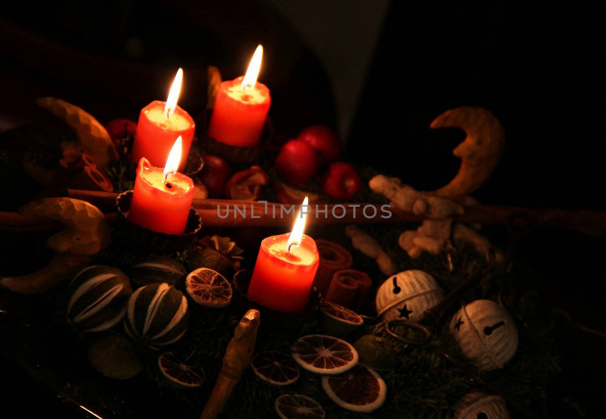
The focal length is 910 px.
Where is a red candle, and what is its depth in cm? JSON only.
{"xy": [285, 269], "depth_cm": 67.7}
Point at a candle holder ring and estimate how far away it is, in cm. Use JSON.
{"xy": [151, 235], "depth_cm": 69.8}
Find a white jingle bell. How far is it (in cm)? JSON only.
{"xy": [484, 334], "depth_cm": 72.2}
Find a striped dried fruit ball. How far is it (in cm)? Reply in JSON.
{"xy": [97, 298], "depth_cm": 66.0}
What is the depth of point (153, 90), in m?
1.083
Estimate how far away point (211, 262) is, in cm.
72.8
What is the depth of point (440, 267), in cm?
85.1
